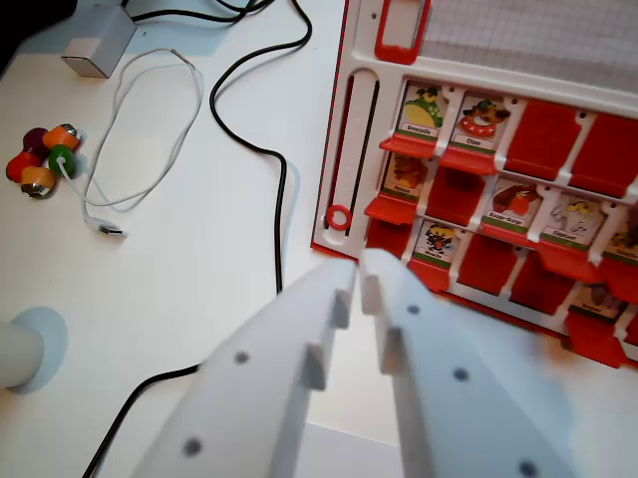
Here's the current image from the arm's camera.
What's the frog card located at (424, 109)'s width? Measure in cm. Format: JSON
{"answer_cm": 2.4}

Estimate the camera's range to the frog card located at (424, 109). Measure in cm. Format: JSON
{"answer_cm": 19.7}

